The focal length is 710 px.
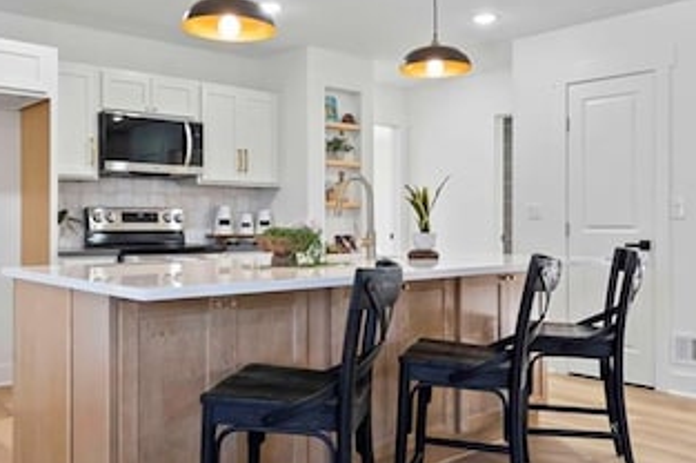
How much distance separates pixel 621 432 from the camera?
2.99m

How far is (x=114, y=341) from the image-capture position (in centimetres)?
212

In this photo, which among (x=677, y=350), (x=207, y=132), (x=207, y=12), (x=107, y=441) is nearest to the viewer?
(x=107, y=441)

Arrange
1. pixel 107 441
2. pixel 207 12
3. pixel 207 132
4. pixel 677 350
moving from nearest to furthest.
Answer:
pixel 107 441 < pixel 207 12 < pixel 677 350 < pixel 207 132

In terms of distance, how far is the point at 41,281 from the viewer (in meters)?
2.41

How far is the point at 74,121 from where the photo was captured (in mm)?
4768

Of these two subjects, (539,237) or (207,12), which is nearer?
(207,12)

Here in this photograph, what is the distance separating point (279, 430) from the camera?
6.29 ft

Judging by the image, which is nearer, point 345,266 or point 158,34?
point 345,266

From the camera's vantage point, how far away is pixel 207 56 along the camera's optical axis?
5.84 metres

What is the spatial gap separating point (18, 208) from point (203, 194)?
4.71 ft

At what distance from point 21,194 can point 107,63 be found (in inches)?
46.7

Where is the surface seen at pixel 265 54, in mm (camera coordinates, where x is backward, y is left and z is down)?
(-5973, 700, -1503)

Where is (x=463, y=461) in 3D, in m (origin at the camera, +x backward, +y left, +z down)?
(-3.26, -0.52, 1.04)

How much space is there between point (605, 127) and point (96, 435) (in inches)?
154

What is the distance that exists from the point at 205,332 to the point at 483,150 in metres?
4.98

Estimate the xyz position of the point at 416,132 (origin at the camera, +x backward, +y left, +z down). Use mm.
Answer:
(-7443, -722, -1046)

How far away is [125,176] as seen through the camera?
17.1 feet

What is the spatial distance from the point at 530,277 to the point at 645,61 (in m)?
2.96

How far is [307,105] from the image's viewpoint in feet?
18.8

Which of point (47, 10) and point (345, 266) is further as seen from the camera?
point (47, 10)

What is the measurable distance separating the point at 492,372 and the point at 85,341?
52.9 inches

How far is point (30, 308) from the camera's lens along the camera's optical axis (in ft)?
8.68
